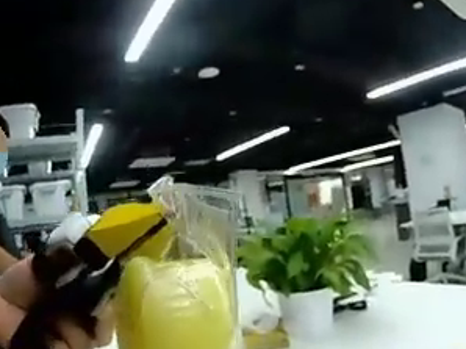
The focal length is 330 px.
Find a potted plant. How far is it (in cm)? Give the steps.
Location: (310, 259)
Endpoints: (277, 292), (355, 230)
Size in the image = sqrt((355 - 277)**2 + (292 - 230)**2) = 100 px
Actual size ~ 25.5 cm
Distance = focal length * actual size / size in the image = 330 * 25.5 / 100 = 84.2 cm
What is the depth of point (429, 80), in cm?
404.1
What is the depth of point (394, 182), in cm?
539.5
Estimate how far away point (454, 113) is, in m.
4.806
